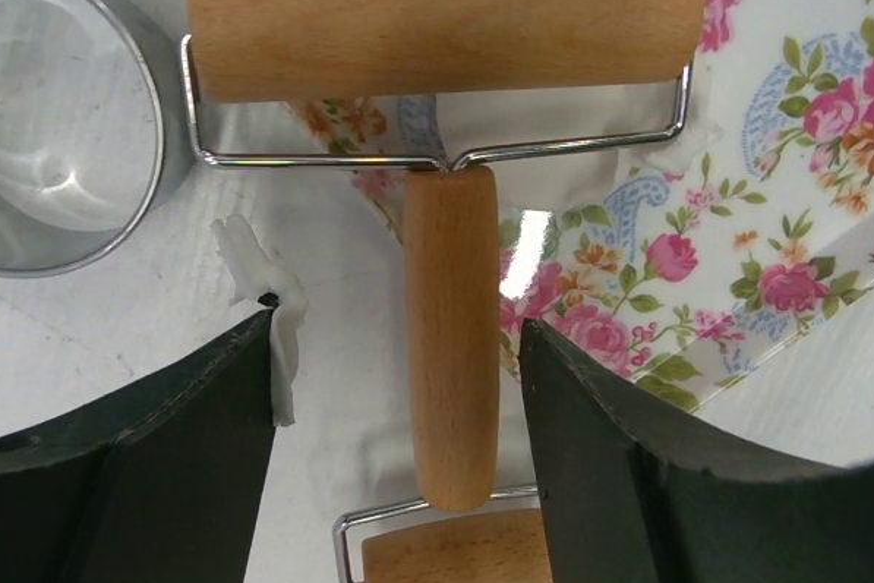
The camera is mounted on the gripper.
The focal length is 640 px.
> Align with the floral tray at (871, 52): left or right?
Right.
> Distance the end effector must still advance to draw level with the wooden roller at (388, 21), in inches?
~1.1 inches.
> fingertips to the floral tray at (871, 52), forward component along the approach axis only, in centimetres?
~7.2 centimetres.
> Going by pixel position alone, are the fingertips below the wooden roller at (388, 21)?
Yes.
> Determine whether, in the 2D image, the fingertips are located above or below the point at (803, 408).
Above.
